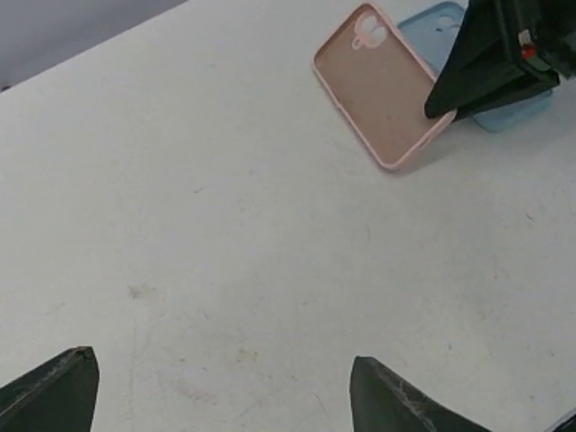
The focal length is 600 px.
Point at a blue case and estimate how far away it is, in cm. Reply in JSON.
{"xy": [432, 29], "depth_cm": 57.7}
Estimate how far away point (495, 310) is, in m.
0.446
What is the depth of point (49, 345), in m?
0.448
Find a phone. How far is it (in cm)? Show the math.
Location: (377, 80)
Endpoints: (345, 115), (418, 55)
Size in pixels = sqrt((418 - 345)**2 + (115 - 55)**2) = 94 px
True size ~ 7.7 cm
Depth = focal length * true size / size in pixels = 600 * 7.7 / 94 = 49.1 cm
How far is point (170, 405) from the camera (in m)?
0.424
